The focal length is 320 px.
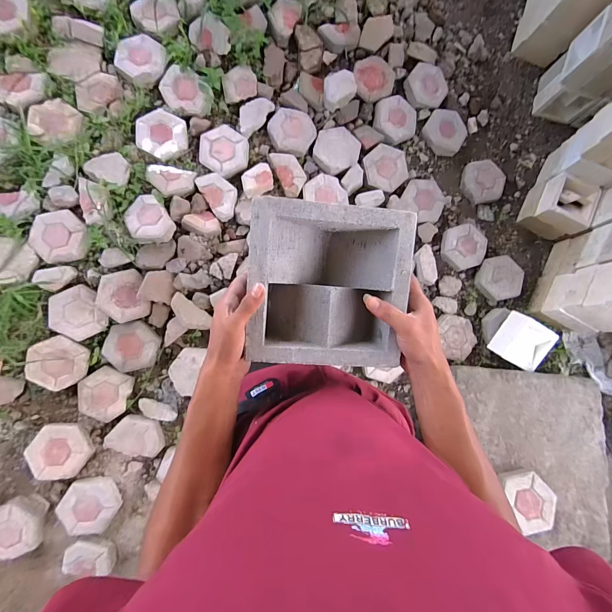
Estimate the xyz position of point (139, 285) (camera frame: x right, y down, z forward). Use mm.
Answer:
(-668, -86, 1336)

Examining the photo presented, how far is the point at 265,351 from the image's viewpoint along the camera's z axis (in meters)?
0.40

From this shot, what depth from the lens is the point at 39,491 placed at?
131.6 cm

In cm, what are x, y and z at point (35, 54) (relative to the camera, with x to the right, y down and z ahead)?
(-111.8, -104.3, 138.7)

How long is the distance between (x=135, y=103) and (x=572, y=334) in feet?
7.32

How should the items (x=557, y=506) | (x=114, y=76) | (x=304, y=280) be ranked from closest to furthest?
(x=304, y=280) < (x=557, y=506) < (x=114, y=76)

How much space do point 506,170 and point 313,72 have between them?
1048 mm

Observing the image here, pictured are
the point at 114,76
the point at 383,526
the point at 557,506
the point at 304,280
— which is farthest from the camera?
the point at 114,76

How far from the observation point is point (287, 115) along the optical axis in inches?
56.80

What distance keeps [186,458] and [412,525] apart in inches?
10.40

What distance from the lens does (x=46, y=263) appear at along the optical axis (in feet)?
4.28

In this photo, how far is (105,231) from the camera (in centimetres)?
129.4

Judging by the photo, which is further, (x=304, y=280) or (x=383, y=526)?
(x=304, y=280)

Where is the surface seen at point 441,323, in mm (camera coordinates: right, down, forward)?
(611, 79, 1433)

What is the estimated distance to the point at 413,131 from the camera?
1514 millimetres

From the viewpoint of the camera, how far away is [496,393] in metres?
1.32

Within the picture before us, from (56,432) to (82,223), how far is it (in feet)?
2.71

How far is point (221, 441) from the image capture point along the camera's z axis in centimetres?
39.6

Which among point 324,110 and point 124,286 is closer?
point 124,286

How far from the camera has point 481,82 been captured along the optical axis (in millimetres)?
1583

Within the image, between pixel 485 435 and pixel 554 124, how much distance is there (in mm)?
1549

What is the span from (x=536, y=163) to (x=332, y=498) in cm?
195.6

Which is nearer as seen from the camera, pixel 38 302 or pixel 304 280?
pixel 304 280
